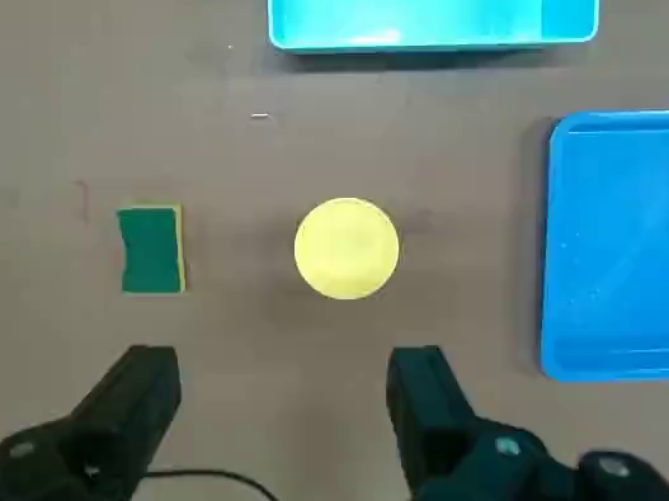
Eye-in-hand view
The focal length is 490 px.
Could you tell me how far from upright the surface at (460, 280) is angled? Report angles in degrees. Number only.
90
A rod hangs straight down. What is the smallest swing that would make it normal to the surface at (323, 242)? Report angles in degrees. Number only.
14
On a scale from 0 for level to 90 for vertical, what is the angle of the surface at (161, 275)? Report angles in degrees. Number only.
3
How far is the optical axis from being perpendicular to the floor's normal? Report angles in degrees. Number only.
76
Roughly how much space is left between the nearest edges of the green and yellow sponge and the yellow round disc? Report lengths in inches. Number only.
5
